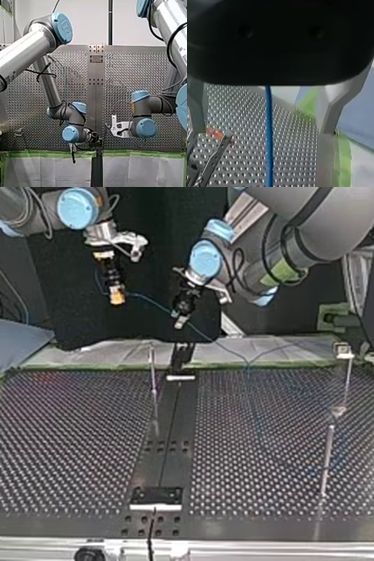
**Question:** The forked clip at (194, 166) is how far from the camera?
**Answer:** about 26.1 cm

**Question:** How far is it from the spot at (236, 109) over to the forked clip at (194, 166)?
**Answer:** about 44.3 cm

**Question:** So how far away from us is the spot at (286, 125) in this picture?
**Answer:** about 75.9 cm

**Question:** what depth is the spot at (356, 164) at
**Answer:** about 76.1 cm

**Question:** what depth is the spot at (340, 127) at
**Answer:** about 93.4 cm

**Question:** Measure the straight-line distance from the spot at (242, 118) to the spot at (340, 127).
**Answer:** about 36.2 cm

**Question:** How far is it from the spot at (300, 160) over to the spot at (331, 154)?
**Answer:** about 12.2 cm

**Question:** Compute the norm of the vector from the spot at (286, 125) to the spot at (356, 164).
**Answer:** about 18.2 cm

